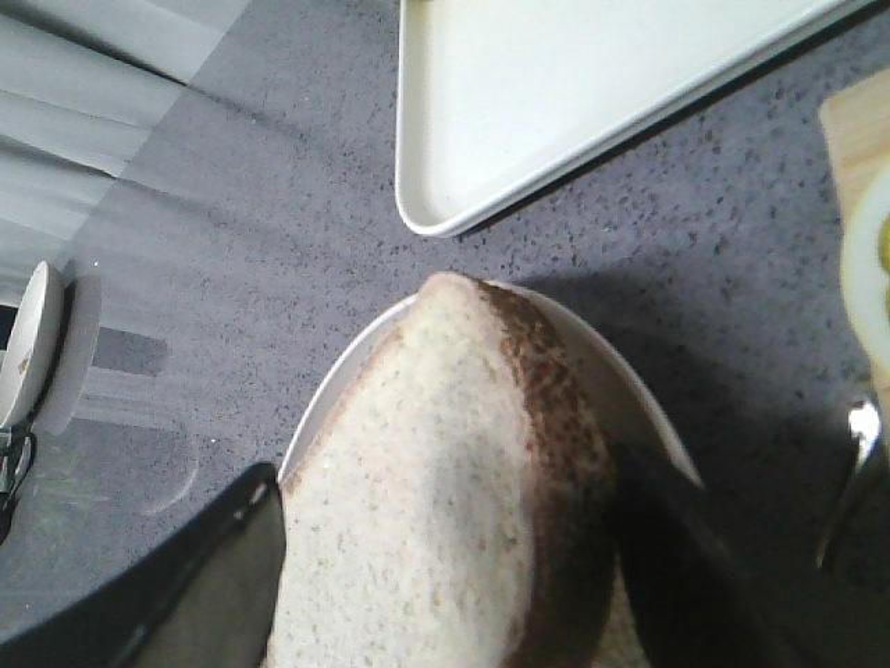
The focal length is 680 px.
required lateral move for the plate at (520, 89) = right
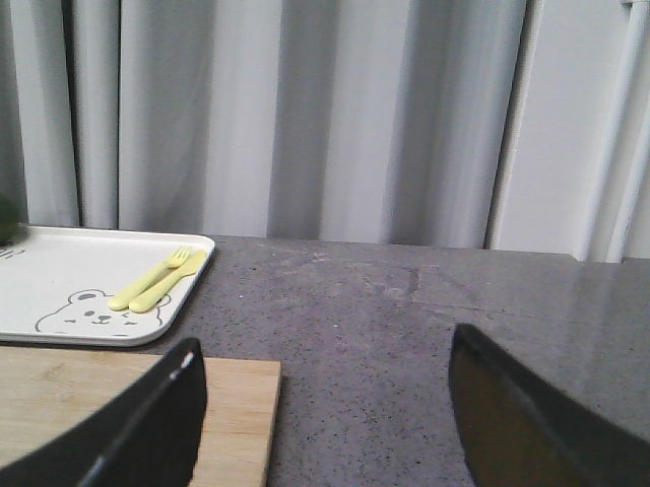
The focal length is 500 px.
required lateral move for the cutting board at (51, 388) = left
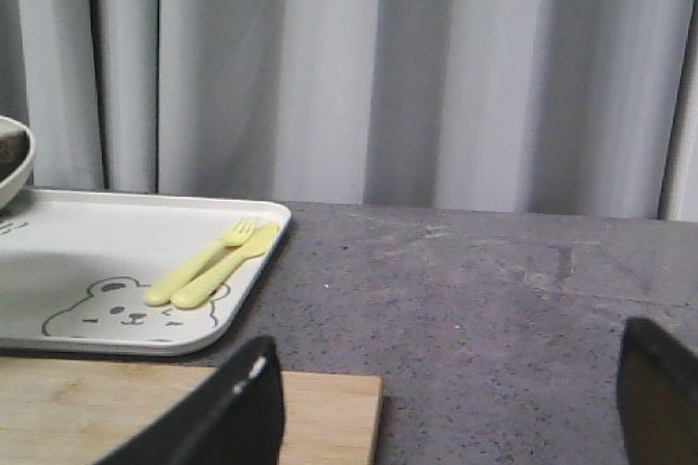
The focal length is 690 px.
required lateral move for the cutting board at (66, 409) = left
